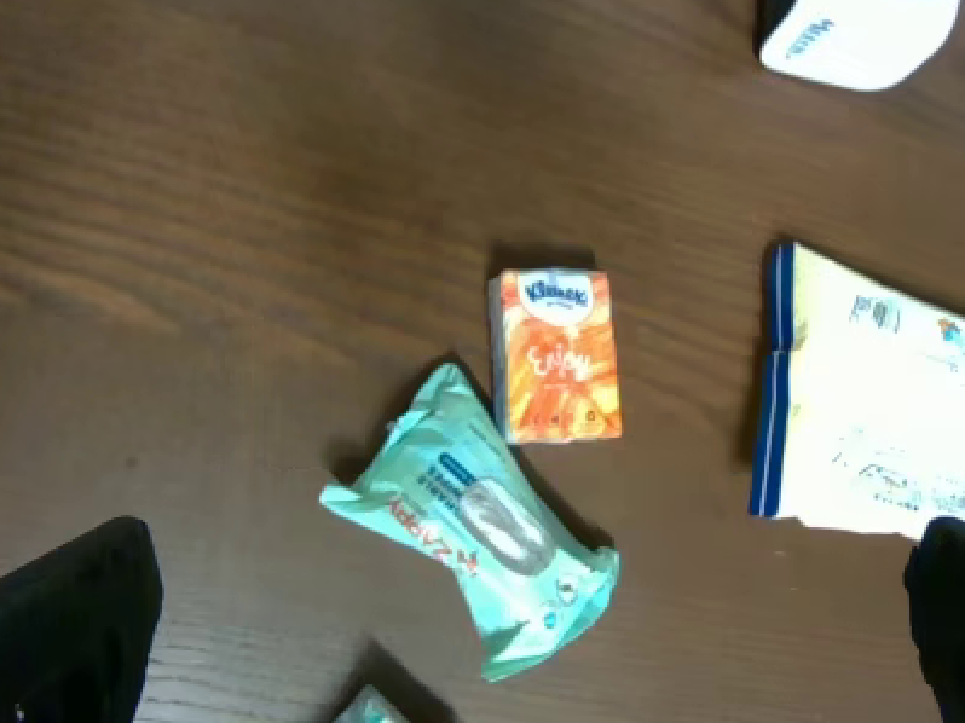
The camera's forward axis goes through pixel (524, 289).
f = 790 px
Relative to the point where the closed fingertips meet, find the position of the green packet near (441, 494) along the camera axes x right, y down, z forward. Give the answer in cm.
(-3.2, 4.7, 21.2)
